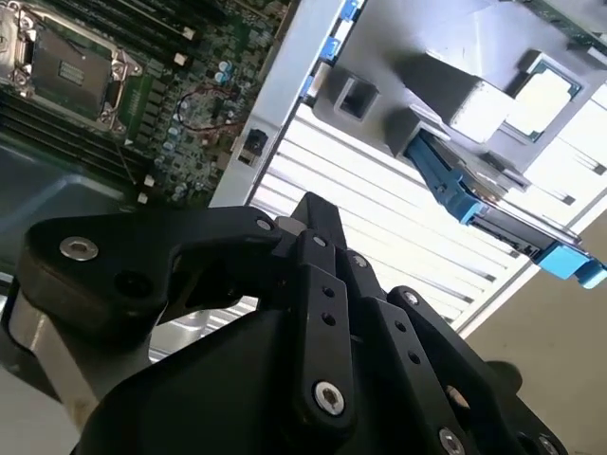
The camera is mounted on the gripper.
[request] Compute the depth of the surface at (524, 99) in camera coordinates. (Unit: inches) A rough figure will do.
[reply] Seen from the camera, the surface at (524, 99) lies at a depth of 13 in.
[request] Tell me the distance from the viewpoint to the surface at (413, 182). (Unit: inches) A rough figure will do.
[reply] In this image, the depth of the surface at (413, 182) is roughly 15 in.
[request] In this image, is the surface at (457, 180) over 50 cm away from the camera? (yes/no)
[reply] no
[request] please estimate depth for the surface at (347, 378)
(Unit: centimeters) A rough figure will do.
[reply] Looking through the camera, the surface at (347, 378) is about 7 cm away.
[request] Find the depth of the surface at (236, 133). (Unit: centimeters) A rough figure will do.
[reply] The depth of the surface at (236, 133) is 33 cm.
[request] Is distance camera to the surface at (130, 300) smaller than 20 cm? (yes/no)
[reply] yes
